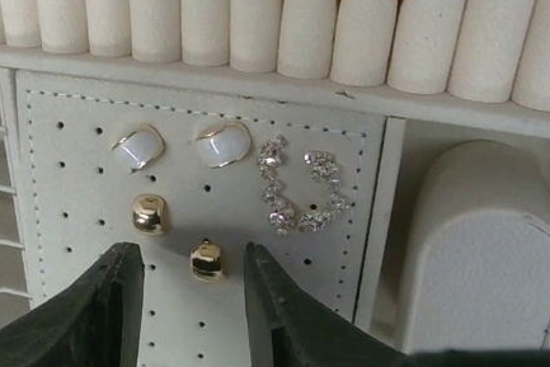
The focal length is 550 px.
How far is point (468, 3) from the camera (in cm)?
11.8
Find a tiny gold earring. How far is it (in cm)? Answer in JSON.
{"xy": [150, 206], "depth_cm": 15.5}
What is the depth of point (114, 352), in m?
0.107
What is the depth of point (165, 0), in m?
0.138
